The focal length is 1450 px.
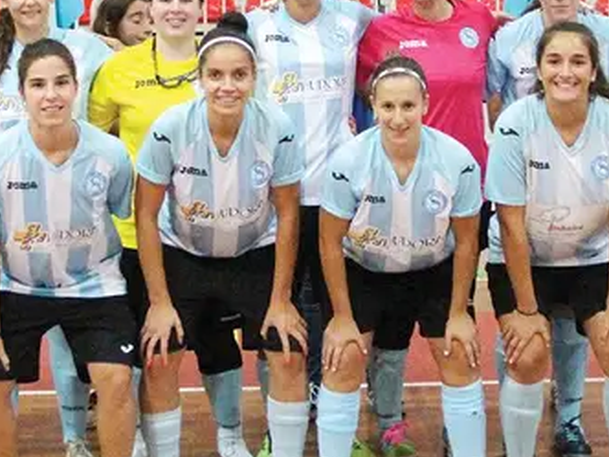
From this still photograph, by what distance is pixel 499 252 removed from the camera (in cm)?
473

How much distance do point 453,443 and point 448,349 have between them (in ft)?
1.13

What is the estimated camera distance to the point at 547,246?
464cm

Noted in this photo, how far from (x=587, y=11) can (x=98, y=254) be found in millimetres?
1967

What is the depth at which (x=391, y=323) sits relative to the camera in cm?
481

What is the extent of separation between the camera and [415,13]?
509cm

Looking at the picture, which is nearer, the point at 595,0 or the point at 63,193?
the point at 63,193

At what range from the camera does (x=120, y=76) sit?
5.01 metres

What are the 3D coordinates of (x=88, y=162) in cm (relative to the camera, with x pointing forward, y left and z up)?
(452, 67, 21)

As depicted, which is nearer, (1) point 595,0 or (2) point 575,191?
(2) point 575,191

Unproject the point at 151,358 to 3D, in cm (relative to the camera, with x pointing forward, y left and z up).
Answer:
(459, 48, -41)

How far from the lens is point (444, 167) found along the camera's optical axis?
4494 millimetres

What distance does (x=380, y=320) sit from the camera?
475 centimetres

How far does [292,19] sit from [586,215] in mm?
1259

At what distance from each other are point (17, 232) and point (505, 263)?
5.04 feet

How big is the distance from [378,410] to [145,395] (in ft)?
3.17

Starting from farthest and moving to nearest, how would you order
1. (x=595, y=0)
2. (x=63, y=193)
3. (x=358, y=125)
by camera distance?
(x=595, y=0) > (x=358, y=125) > (x=63, y=193)

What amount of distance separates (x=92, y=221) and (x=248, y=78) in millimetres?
661

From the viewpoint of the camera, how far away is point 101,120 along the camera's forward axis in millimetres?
5054

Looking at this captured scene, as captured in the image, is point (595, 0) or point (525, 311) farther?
point (595, 0)

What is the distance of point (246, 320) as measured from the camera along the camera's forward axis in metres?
4.72

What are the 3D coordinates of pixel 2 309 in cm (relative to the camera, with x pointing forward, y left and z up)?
(462, 94, -25)

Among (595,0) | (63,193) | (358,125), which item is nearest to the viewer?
(63,193)
